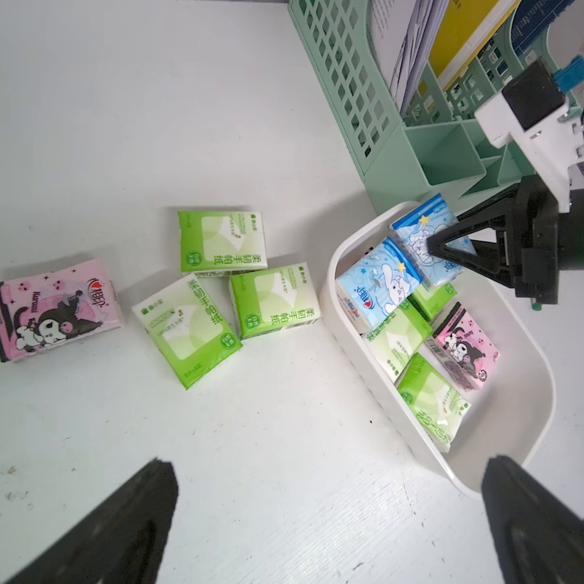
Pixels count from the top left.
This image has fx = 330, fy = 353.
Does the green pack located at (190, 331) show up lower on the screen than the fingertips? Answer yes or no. no
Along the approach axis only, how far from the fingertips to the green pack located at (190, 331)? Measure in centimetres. 15.6
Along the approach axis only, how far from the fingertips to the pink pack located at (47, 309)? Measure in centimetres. 14.0
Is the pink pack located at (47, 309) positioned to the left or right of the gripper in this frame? left
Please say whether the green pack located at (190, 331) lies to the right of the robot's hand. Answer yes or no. no
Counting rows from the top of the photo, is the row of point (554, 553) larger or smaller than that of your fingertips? larger
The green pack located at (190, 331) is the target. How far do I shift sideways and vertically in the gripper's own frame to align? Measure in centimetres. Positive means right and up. (-11.3, -5.9)
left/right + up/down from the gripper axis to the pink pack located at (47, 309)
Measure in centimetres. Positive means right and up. (-20.3, -3.1)
